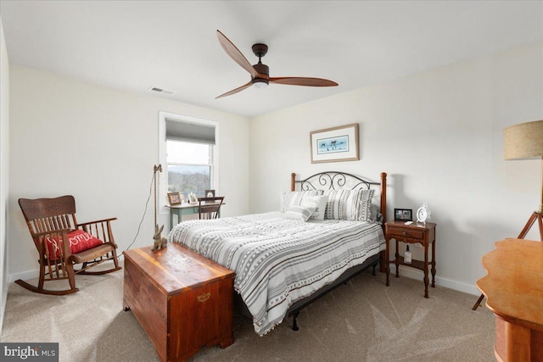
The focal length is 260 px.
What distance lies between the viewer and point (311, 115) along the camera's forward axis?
13.9 feet

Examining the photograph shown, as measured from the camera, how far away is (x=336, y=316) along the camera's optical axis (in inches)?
88.4

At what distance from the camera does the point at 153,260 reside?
2.13 m

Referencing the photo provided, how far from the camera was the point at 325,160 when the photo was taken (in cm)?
402

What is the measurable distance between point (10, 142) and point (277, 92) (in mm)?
3332

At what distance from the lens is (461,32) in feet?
7.37

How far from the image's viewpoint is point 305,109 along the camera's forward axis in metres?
4.33

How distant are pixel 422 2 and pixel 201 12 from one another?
65.4 inches

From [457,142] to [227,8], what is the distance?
2686mm

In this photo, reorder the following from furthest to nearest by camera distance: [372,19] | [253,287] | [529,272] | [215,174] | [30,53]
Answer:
[215,174]
[30,53]
[372,19]
[253,287]
[529,272]

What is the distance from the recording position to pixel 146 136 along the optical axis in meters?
3.97

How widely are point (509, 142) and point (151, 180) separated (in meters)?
4.24

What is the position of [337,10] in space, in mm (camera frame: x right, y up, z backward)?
(509, 1320, -1982)

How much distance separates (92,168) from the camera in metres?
3.50

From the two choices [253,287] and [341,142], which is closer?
[253,287]

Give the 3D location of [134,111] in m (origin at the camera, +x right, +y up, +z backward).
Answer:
(-2.06, 1.05, -3.85)

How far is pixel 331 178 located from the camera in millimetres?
3977

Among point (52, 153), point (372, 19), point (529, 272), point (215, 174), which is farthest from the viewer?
point (215, 174)

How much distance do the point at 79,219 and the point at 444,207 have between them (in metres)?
4.56

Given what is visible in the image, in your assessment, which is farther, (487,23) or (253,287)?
(487,23)

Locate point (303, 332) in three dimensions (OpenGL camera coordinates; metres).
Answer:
(0.25, -1.20, -2.02)

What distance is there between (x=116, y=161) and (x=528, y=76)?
16.1 ft

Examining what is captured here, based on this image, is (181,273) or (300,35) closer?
(181,273)
